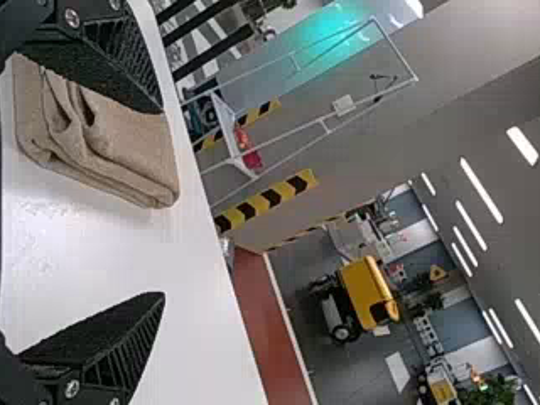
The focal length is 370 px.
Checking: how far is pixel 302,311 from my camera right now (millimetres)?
3601 millimetres

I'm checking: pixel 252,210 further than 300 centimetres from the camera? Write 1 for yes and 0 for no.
0

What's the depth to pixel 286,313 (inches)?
125.2 inches

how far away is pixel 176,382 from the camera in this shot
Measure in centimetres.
42.0 centimetres

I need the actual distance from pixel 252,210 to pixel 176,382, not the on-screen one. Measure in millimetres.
1998 millimetres

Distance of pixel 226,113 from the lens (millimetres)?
2376 millimetres

